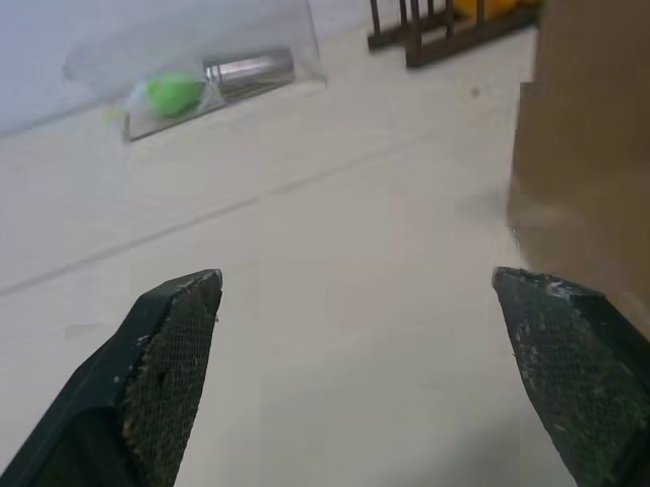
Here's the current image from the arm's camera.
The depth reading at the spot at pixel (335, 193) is 0.25 metres.
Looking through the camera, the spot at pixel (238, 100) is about 0.40 metres away.
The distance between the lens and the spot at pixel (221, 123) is 0.37 metres.
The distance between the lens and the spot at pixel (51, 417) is 0.06 metres.
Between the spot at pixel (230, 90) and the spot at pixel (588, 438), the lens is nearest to the spot at pixel (588, 438).
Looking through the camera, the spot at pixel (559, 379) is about 0.07 metres away.
